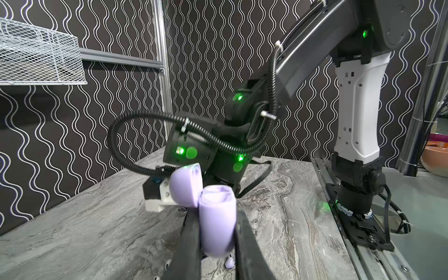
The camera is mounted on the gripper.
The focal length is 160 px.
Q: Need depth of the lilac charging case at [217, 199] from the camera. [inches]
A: 3.0 inches.
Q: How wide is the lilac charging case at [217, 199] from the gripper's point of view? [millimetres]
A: roughly 17 millimetres
